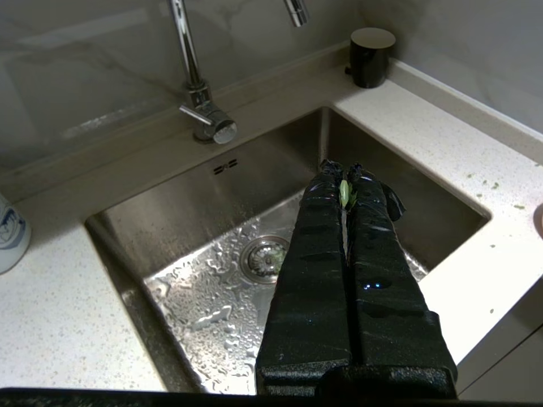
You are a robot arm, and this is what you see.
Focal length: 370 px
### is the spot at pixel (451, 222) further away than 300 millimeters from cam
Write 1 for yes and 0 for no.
1

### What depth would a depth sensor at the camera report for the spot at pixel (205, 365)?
625 millimeters

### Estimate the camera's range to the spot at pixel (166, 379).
438 millimeters

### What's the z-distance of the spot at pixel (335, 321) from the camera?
76 millimeters

